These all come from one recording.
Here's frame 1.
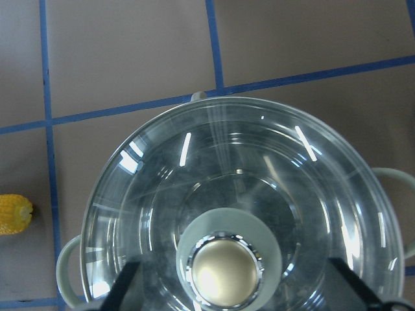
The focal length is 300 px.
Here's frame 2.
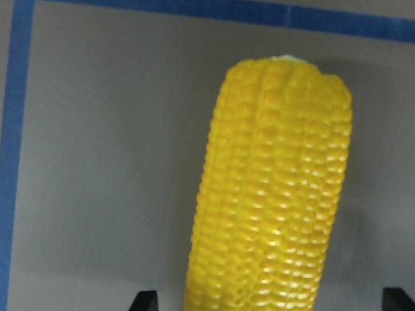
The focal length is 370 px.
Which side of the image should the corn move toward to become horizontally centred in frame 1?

Right.

